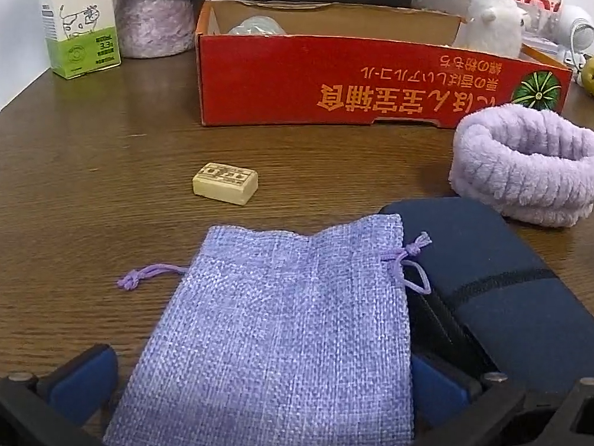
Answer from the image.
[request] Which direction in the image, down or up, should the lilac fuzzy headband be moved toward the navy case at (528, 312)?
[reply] down
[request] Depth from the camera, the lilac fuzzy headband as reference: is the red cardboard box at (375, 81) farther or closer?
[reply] farther
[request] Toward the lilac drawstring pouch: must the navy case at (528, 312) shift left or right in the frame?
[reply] left
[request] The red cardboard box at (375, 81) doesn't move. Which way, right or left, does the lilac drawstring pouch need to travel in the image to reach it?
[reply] right
